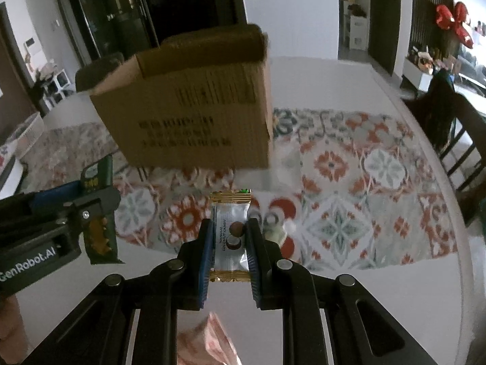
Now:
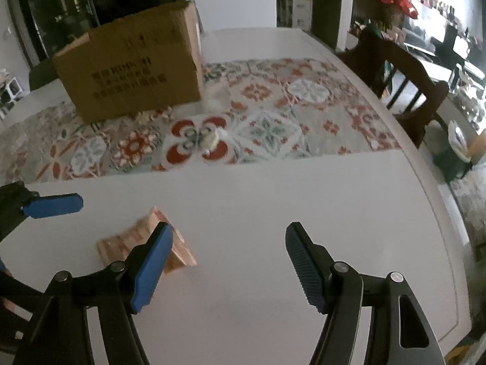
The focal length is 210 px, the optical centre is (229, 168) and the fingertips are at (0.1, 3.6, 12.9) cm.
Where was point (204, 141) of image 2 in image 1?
[272, 238]
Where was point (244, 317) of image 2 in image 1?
out of view
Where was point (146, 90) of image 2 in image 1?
[206, 149]
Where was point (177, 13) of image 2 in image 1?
[253, 67]
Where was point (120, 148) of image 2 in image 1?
[171, 216]
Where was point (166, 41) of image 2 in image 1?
[235, 101]
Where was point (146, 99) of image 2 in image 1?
[204, 158]
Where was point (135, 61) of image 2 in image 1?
[193, 118]
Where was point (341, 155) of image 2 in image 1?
[403, 265]
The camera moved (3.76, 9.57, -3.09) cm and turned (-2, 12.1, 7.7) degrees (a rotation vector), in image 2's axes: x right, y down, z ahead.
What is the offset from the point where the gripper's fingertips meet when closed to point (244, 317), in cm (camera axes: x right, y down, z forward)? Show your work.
Match in image 1: out of view, so can't triangulate
Depth ≈ 13.7 cm
Right of the camera ≈ 1.2 cm
Down from the camera ≈ 12.0 cm
Offset = (right, down, depth) - fingertips = (1.2, 12.0, 13.7) - (0.1, 3.6, 12.9) = (1.1, 8.4, 0.8) cm
If I closed now, would that point be between the fingertips? no
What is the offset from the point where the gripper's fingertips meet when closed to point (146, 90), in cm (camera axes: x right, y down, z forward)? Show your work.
Match in image 1: (206, 149)
Lens distortion: too large to triangulate
Depth ≈ 28.9 cm
Right of the camera ≈ -12.7 cm
Down from the camera ≈ -12.0 cm
Offset = (right, down, depth) - fingertips = (-12.7, -12.0, 28.9) - (0.1, 3.6, 12.9) = (-12.8, -15.6, 16.0) cm
If I closed now, would that point be between the fingertips? no
